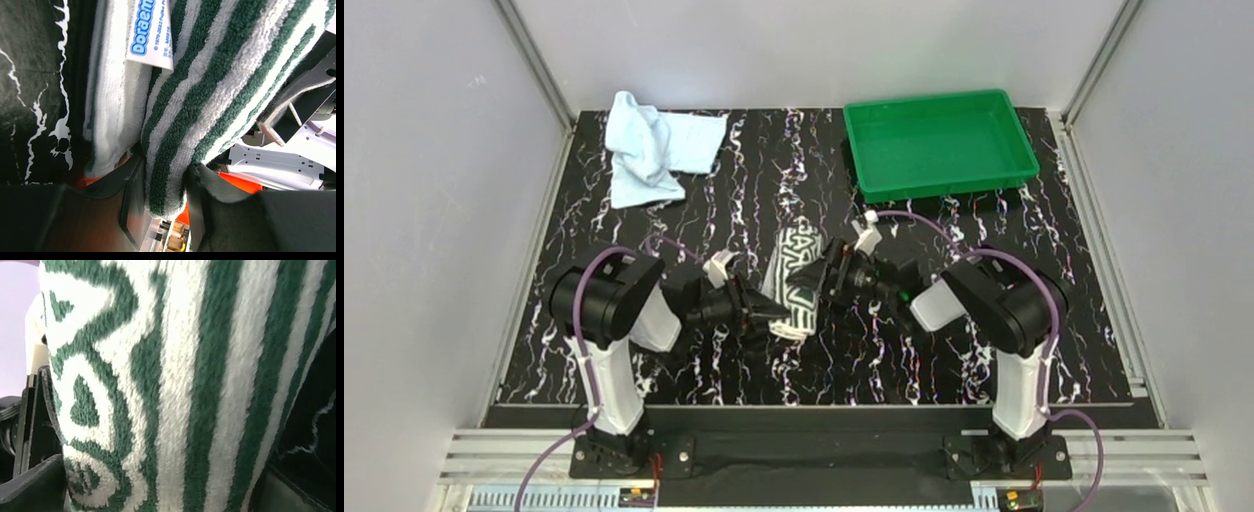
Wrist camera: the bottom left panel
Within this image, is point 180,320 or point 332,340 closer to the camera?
point 180,320

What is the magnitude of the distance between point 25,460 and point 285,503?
0.172 m

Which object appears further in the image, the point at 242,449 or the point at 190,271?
the point at 242,449

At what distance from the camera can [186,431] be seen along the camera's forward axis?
0.318ft

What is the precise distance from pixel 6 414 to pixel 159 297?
9.08 inches

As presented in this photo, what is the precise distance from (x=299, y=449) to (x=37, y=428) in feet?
0.527

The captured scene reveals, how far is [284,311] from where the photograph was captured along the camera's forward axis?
3.52 inches

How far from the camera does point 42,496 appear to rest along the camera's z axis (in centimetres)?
11.4

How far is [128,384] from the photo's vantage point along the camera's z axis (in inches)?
3.73

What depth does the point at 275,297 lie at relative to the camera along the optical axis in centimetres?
8.7

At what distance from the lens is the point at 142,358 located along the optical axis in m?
0.090

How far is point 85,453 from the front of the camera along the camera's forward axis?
11.3 centimetres

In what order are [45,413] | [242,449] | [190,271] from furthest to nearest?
[45,413] > [242,449] > [190,271]

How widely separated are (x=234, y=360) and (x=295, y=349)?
0.062ft

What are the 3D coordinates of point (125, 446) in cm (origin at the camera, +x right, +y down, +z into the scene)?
(-1.4, 2.0, 10.6)

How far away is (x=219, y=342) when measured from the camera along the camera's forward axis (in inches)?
3.41

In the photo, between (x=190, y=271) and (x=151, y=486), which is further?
(x=151, y=486)

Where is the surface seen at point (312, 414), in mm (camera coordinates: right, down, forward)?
(57, 11, 132)

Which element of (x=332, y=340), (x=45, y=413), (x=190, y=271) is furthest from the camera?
(x=45, y=413)

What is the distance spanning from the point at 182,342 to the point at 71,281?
1.32 inches

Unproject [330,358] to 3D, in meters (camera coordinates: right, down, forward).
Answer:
(0.062, -0.010, 0.129)

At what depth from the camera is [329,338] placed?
5.13 inches
